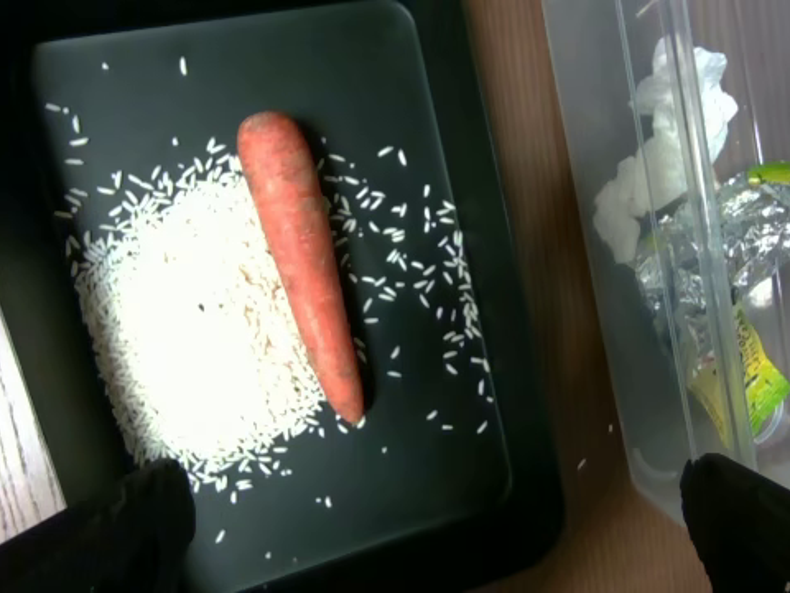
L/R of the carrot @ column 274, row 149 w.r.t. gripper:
left
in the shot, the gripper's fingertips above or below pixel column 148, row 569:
above
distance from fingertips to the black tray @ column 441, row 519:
18.8cm
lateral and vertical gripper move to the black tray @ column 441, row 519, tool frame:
right 0.5cm and down 14.5cm
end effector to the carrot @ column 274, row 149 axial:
14.9cm
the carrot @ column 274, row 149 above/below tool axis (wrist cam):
up 3.1cm
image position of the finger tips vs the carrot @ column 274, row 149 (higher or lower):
lower
